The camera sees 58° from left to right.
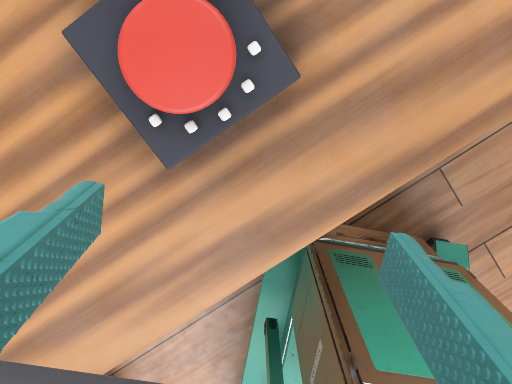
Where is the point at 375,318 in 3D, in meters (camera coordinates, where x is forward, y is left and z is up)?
(0.774, -0.202, -0.214)

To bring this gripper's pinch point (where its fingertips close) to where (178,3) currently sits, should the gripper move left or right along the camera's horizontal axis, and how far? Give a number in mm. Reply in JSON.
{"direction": "left", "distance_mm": 43}

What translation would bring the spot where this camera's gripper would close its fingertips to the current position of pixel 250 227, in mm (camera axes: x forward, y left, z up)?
(196, 0, -13)

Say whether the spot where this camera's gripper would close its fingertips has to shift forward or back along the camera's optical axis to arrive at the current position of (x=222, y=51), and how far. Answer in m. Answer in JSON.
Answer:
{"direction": "forward", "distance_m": 0.084}

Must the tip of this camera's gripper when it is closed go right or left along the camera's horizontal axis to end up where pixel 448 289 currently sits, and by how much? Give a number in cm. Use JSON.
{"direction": "right", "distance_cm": 7.0}

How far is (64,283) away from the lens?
41.8cm

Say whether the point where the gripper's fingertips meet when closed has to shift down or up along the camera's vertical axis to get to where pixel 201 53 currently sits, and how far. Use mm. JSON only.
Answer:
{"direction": "up", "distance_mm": 106}

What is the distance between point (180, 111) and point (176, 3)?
0.066 metres

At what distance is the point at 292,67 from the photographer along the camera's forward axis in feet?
1.055

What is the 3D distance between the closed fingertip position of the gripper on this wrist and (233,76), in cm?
15.3

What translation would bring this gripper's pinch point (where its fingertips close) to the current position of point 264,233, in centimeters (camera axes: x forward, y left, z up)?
(19.8, -1.2, -1.8)

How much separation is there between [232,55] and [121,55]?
71mm

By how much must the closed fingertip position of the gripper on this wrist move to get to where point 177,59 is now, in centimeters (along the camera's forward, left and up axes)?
(8.5, 4.6, 10.3)

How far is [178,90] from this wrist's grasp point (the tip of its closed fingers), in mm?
132

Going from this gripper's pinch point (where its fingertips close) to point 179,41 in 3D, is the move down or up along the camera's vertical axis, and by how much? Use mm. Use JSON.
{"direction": "up", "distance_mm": 113}

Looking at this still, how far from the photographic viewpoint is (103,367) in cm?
44.4

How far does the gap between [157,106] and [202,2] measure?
0.071 metres

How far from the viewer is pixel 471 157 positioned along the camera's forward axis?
128.9 centimetres

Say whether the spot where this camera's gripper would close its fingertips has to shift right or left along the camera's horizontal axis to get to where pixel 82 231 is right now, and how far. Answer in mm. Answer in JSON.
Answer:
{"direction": "left", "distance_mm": 63}

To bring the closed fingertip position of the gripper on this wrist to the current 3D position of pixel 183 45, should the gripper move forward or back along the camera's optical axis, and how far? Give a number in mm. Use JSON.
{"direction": "forward", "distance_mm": 83}
